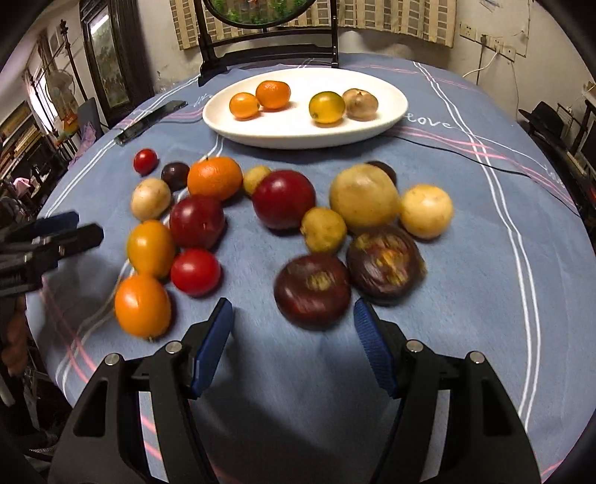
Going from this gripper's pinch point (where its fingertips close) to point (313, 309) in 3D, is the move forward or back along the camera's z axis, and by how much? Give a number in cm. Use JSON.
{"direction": "back", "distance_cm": 2.5}

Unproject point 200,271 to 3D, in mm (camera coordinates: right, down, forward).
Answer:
(-53, 16, 122)

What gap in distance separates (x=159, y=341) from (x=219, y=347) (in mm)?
57

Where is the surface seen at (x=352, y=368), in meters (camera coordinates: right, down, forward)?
(0.029, 0.064, 0.101)

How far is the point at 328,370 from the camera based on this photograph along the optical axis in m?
0.101

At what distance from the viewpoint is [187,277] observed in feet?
0.394

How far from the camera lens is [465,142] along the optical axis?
202 millimetres

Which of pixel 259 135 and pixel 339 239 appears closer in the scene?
pixel 339 239

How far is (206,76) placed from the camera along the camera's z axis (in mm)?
454

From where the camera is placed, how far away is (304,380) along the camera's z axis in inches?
3.89

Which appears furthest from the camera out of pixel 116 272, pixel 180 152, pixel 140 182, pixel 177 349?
pixel 180 152

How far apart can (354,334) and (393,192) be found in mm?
85

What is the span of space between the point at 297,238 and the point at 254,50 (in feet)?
1.898

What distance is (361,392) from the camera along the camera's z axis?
0.093 meters

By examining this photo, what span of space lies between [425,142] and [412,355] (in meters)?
0.230

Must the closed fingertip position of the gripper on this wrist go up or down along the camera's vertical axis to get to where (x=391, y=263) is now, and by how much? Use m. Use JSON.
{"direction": "up", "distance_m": 0.026}

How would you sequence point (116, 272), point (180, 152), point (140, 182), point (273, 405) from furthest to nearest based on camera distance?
point (180, 152) > point (140, 182) > point (116, 272) > point (273, 405)

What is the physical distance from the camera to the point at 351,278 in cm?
11.7

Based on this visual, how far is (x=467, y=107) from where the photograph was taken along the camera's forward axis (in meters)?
0.264

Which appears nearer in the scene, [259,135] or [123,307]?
[123,307]

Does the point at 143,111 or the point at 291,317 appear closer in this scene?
the point at 291,317

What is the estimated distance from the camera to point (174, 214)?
13.5 centimetres

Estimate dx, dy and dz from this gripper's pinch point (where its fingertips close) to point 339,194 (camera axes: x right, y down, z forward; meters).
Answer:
(0.026, -0.066, 0.007)

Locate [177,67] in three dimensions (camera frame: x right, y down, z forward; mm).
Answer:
(-781, -1167, 1033)

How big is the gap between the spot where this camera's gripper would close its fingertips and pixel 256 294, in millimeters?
25

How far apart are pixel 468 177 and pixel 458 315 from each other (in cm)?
14.7

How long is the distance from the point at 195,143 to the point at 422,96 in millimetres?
364
